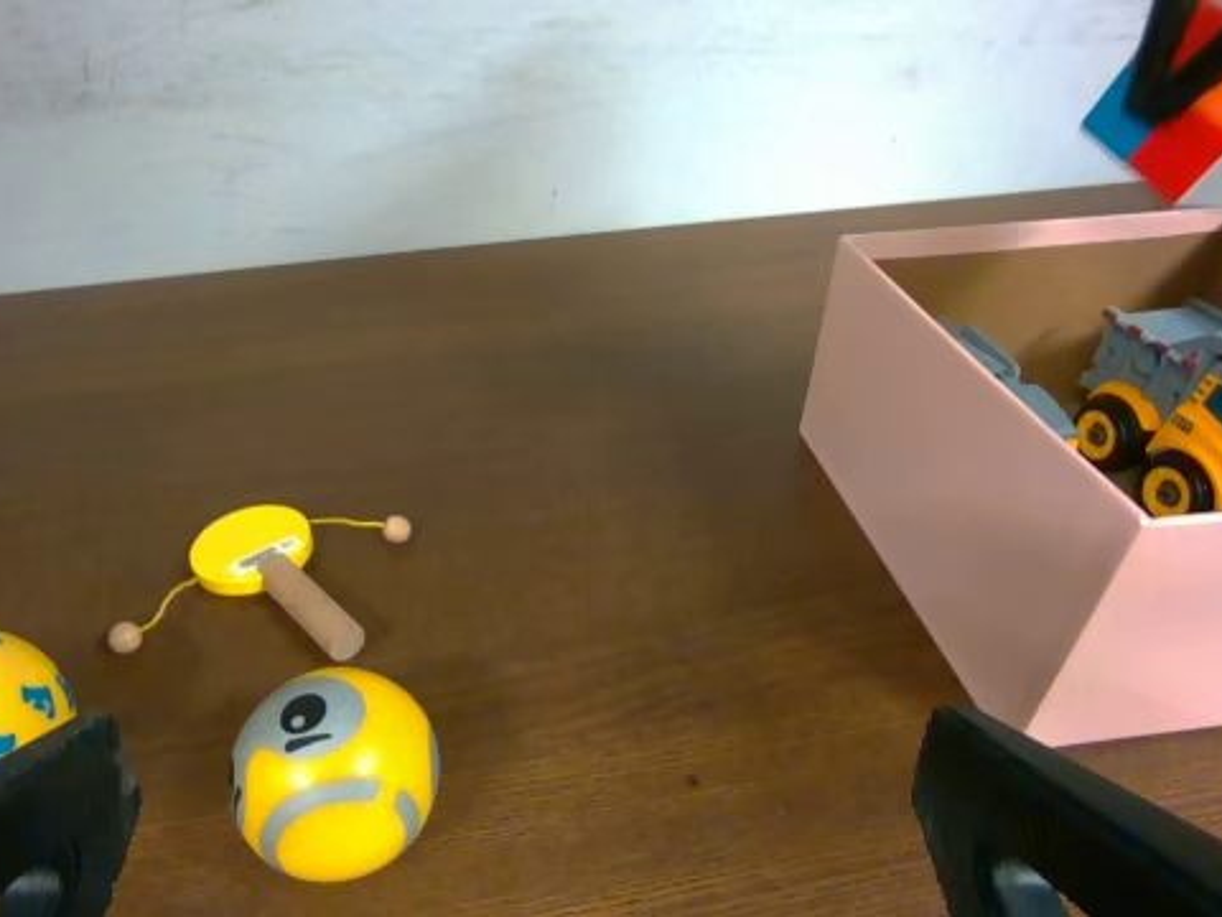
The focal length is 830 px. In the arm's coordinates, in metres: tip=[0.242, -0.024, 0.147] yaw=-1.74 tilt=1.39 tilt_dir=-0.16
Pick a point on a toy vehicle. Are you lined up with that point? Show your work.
Toy vehicle: at (1218, 398)
Going straight down, the gripper lands: below the picture
Gap right in the picture ≈ 0.267 m
Gap up in the picture ≈ 0.220 m
Picture right, in the arm's axes = (cos(yaw), sin(yaw)) = (cos(-1.74), sin(-1.74)) = (-0.168, -0.986)
Picture up, in the arm's axes = (-sin(yaw), cos(yaw)) = (0.986, -0.168)
Move = gap right * picture right + gap up * picture up = 0.267 * (-0.168, -0.986) + 0.220 * (0.986, -0.168) = (0.172, -0.300) m
Target = tip + move = (0.242, -0.024) + (0.172, -0.300) = (0.414, -0.324) m
Length of the move = sqrt(0.172^2 + (-0.300)^2) = 0.346 m
Lined up (within 0.02 m)? 0.346 >= 0.02, so no
